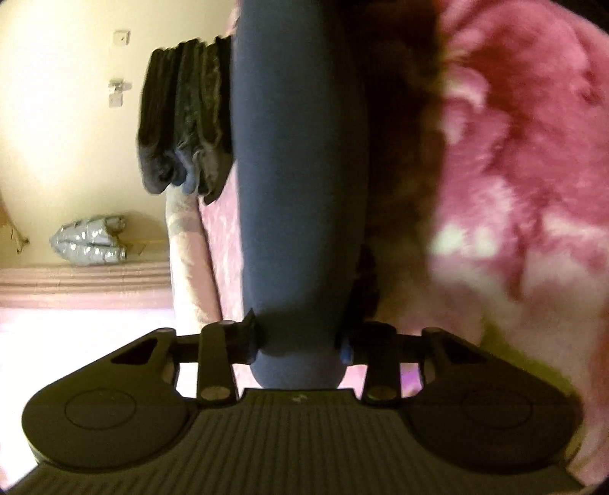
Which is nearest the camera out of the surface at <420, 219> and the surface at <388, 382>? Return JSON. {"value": "surface at <388, 382>"}
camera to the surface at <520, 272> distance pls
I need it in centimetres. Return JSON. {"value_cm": 8}
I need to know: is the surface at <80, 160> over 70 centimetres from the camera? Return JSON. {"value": true}
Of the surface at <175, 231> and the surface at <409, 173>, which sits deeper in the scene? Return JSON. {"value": "surface at <175, 231>"}
